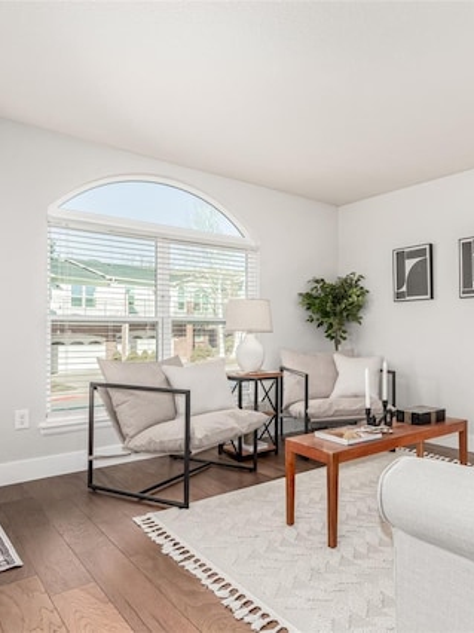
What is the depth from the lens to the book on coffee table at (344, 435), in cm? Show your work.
Edge pixels: (314, 433), (382, 436)
Physical size across the line of sight ≈ 36.6 cm
Size in pixels = √((382 - 314)² + (436 - 433)²) = 68 px
Focal length ≈ 480 px
Depth = focal length · physical size / size in pixels = 480 · 36.6 / 68 = 258.4 cm
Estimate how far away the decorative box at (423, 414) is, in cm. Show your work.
Edge pixels: (395, 415), (446, 415)
Physical size across the line of sight ≈ 32.1 cm
Size in pixels = 446 - 395 = 51 px
Depth = focal length · physical size / size in pixels = 480 · 32.1 / 51 = 302.1 cm
